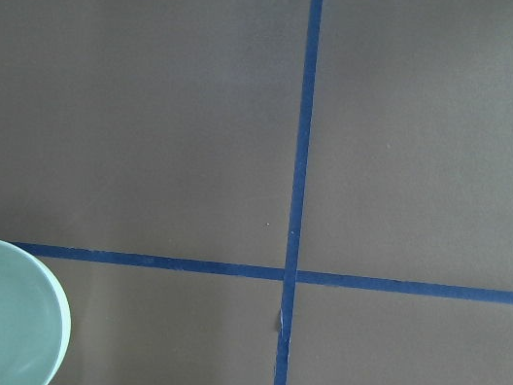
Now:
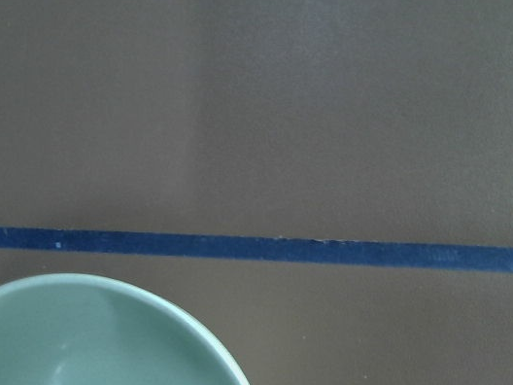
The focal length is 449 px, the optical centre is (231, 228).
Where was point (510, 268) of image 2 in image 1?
[175, 268]
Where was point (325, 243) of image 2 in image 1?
[92, 251]
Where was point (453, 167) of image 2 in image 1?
[154, 218]
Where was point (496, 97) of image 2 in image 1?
[176, 187]
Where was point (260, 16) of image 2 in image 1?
[71, 136]
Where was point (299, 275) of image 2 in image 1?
[79, 266]
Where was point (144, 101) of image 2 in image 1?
[9, 173]
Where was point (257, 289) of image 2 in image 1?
[58, 272]
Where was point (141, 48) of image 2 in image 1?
[10, 146]
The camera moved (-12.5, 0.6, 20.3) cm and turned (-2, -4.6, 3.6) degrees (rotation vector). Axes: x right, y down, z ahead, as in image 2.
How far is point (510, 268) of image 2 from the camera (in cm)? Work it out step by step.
Same point in image 1: (175, 268)
Lens distortion: small
With the camera's turn undone = (175, 268) rotated by (2, 4.6, -3.6) degrees = (214, 254)
Parallax in x = 214 - 510 = -296 px
Pixels from centre = 214 - 231 = -17 px
Depth = (focal length × move right - pixels from centre × move ahead) / parallax = (449 × (-12.5) - (-17) × 20.3) / (-296) = (-5612.5 - (-345.1)) / (-296) = -5267.4 / (-296) = 17.8 cm
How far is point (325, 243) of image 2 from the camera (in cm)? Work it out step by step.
Same point in image 1: (92, 251)
Lens distortion: small
With the camera's turn undone = (92, 251) rotated by (2, 4.6, -3.6) degrees = (132, 242)
Parallax in x = 132 - 325 = -193 px
Pixels from centre = 132 - 231 = -99 px
Depth = (focal length × move right - pixels from centre × move ahead) / parallax = (449 × (-12.5) - (-99) × 20.3) / (-193) = (-5612.5 - (-2009.7)) / (-193) = -3602.8 / (-193) = 18.7 cm
